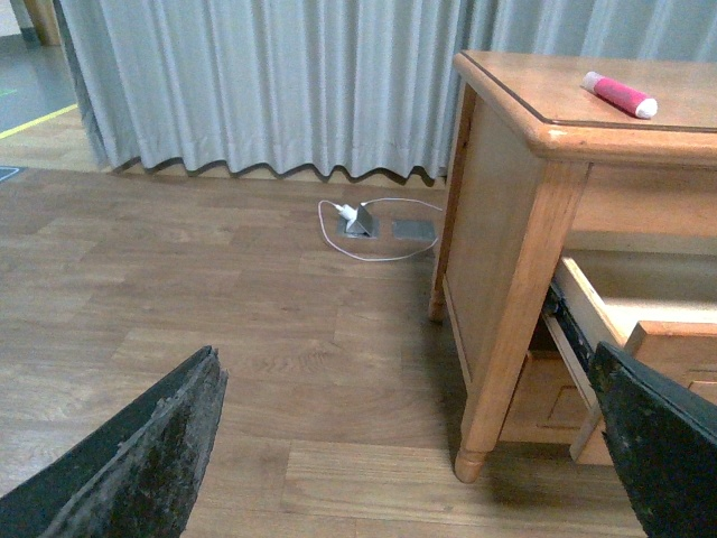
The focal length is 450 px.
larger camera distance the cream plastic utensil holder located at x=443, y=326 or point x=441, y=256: Not in this picture.
